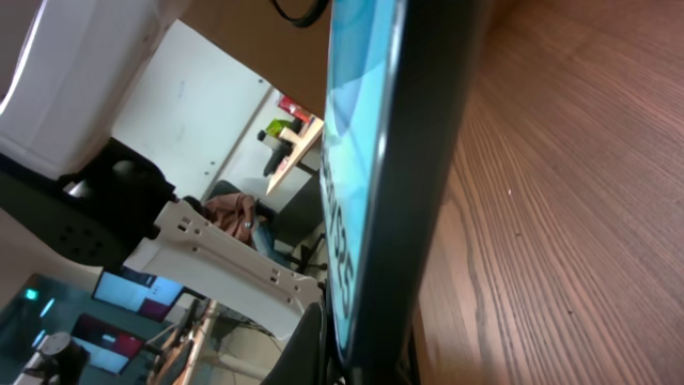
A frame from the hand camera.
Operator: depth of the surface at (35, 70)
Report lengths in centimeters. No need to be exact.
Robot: 22 centimeters
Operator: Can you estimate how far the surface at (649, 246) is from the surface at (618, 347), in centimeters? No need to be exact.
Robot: 9 centimeters
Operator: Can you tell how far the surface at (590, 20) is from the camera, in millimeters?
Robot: 477 millimeters
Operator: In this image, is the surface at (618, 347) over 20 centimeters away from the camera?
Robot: yes
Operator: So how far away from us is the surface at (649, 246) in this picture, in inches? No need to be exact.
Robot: 11 inches
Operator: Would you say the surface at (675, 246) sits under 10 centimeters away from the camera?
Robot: no
